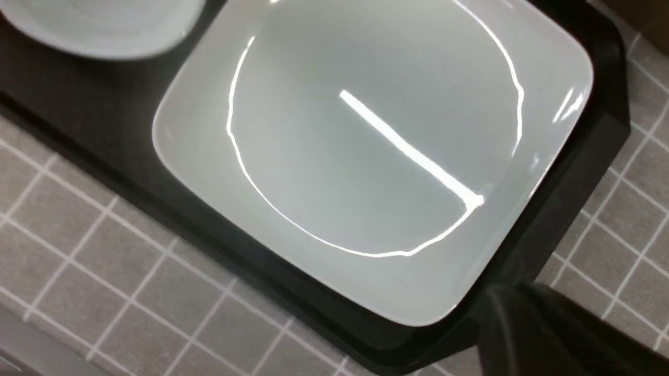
Q: Quick one: the point at (530, 325) or the point at (385, 313), which is farther out from the camera? Return JSON.
A: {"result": "point at (385, 313)"}
Q: Less than 44 cm from the camera: is that where the point at (294, 250) is? Return JSON.
A: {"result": true}
Q: Could you check if the tray at (590, 156) is closer to the camera than 20 cm? Return JSON.
A: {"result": false}
Q: Now find how far the plate at (377, 156) is from the tray at (590, 156). In cm, please. No need to be exact. Return JSON.
A: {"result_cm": 15}
Q: please estimate depth for the plate at (377, 156)
In cm, please. No need to be exact. Return JSON.
A: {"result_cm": 33}
Q: is the point at (641, 283) nearer to camera compared to the point at (133, 53)
Return JSON.
A: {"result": false}
